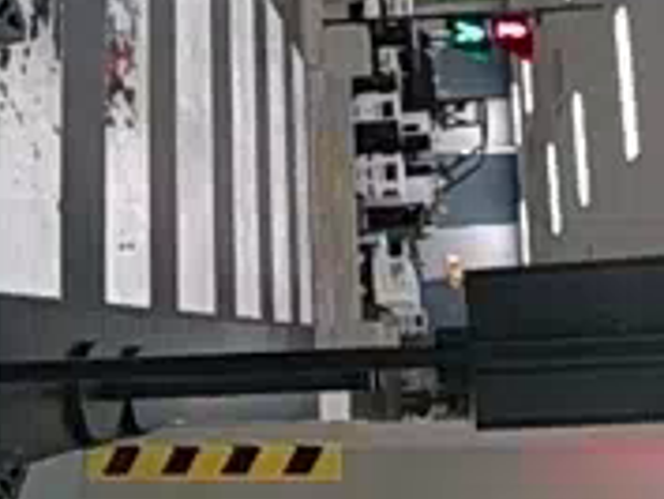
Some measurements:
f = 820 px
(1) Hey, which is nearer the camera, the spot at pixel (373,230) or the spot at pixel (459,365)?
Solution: the spot at pixel (459,365)
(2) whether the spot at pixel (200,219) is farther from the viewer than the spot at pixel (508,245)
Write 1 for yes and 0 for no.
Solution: 0
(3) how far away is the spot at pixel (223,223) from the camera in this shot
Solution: 4.23 m
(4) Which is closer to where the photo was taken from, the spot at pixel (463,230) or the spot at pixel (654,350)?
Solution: the spot at pixel (654,350)
